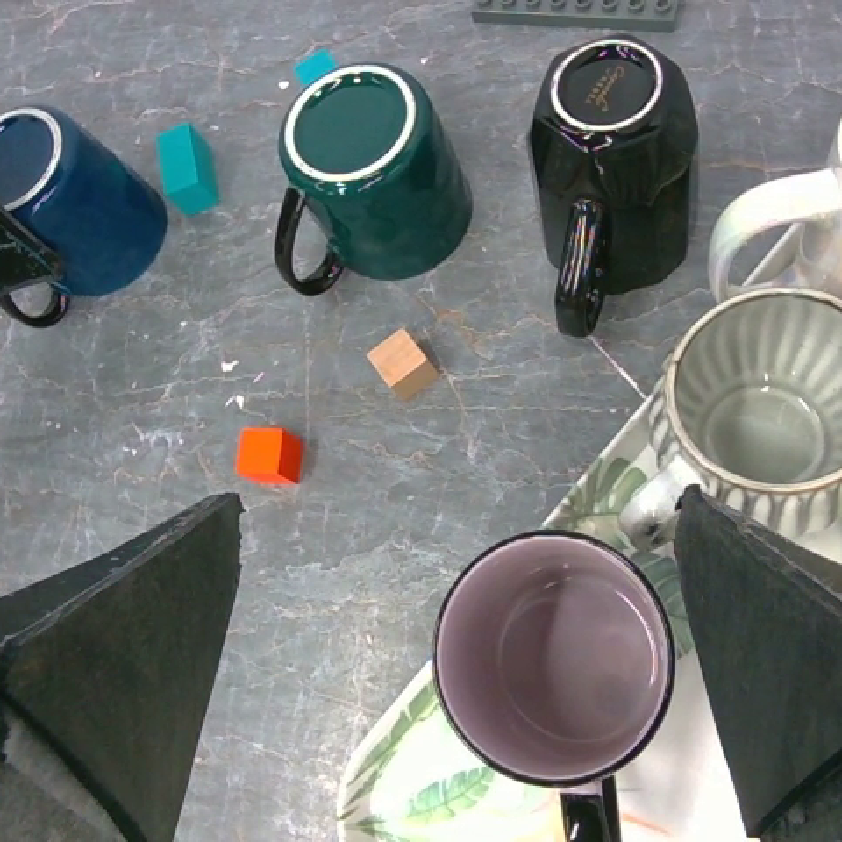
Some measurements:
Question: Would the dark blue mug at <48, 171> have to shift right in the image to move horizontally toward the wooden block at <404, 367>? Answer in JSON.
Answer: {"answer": "yes"}

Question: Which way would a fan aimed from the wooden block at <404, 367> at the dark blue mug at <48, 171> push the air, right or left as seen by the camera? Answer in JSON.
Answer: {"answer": "left"}

